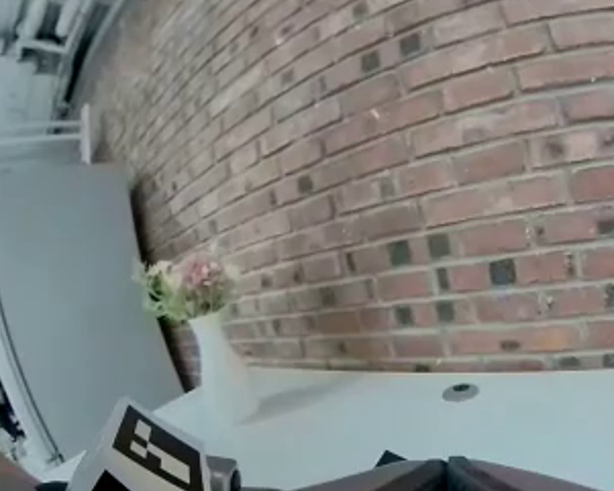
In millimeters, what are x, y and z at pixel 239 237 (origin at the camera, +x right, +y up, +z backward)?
(-180, 23, -889)

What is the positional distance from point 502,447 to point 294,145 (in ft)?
2.248

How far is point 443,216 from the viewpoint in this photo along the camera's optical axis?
0.486m

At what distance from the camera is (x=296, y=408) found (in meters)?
0.559

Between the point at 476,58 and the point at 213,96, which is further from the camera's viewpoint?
the point at 213,96

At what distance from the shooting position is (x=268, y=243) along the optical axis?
31.81 inches

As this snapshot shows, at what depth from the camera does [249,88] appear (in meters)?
0.803

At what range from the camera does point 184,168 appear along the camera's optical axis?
1063 mm

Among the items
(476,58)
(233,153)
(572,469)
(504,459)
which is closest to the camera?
(572,469)

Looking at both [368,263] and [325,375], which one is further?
[325,375]

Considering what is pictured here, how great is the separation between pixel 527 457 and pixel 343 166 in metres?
0.578

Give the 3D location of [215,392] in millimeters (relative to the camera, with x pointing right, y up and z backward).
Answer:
(-192, -269, -587)

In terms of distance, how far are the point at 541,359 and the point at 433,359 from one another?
0.210 meters

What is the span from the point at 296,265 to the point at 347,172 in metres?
0.253

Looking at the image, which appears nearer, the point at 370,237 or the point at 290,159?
the point at 370,237

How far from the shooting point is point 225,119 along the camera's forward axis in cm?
88.2

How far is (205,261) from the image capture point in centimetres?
57.9

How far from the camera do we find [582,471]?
16.1cm

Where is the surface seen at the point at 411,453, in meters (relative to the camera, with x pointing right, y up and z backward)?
(0.110, -0.260, -0.315)

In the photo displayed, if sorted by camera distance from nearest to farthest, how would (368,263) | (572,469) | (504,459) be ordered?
(572,469), (504,459), (368,263)

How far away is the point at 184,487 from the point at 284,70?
77.2cm

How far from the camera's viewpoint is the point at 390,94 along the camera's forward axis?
53.6 centimetres

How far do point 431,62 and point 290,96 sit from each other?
0.328m
